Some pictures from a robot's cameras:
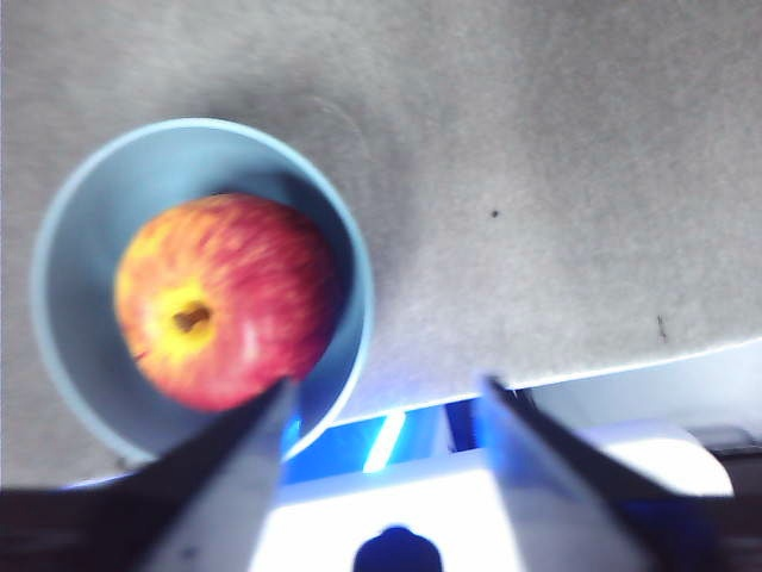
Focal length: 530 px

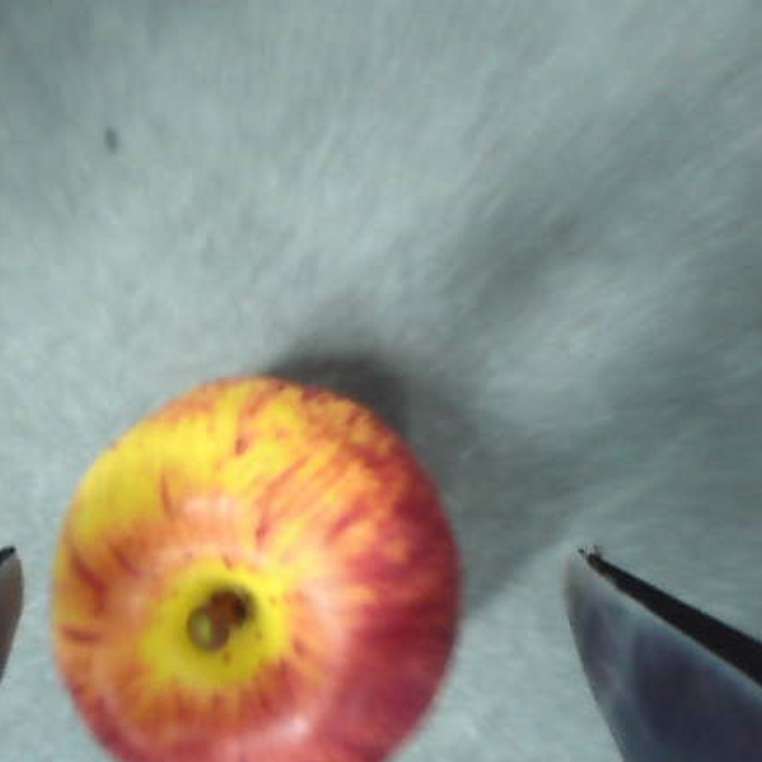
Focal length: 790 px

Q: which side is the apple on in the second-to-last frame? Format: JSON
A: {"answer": "left"}
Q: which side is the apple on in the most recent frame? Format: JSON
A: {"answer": "left"}
